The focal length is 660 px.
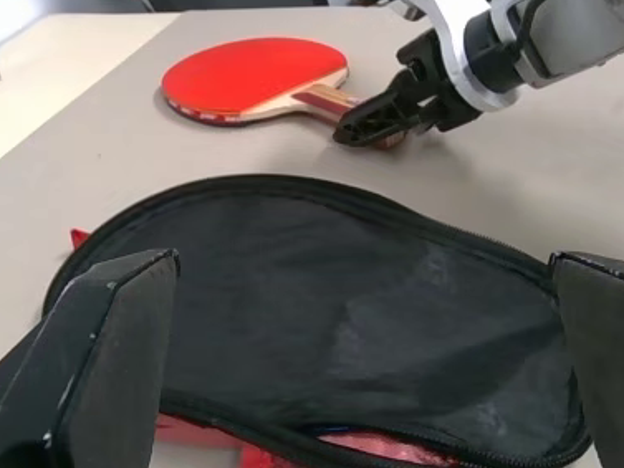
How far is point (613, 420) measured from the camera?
0.277 ft

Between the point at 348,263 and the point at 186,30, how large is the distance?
47.5 centimetres

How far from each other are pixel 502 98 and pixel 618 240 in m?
0.10

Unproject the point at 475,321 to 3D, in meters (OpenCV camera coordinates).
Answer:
(0.074, 0.040, 0.301)

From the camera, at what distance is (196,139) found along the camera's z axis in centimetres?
49.8

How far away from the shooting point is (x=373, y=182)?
41.4 cm

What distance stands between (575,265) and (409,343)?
0.654ft

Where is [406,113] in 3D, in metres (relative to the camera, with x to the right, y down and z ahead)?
(0.058, -0.075, 0.407)

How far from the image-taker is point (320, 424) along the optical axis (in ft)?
0.84

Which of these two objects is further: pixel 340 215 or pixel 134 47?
pixel 134 47

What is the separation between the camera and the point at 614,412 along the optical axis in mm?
84

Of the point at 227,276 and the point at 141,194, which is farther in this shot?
the point at 141,194

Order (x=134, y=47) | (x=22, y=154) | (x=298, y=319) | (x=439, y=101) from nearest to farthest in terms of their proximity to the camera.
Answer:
1. (x=298, y=319)
2. (x=439, y=101)
3. (x=22, y=154)
4. (x=134, y=47)

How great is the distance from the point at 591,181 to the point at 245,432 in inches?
10.09

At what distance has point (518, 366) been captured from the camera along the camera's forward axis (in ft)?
0.91

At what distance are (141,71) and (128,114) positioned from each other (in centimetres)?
9.8

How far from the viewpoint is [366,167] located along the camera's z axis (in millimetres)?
429

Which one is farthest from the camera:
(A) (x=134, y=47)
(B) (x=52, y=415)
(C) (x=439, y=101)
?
(A) (x=134, y=47)

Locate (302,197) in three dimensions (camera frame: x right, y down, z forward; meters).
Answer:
(-0.006, -0.022, 0.393)

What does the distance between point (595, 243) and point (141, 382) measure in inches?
12.17

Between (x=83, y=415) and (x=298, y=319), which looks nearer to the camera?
(x=83, y=415)

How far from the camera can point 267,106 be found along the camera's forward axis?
0.51 meters

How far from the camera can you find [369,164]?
43.3 cm
